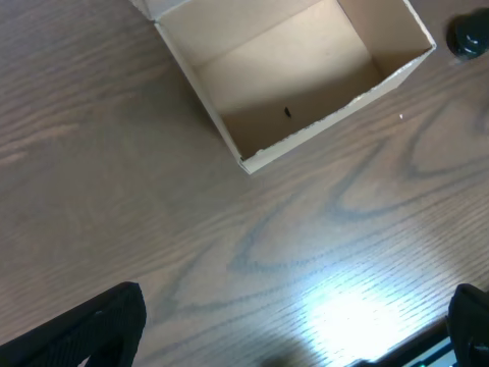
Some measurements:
does the gripper's pointing line pass within 1.8 centimetres of the box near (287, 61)
(Y/N)

N

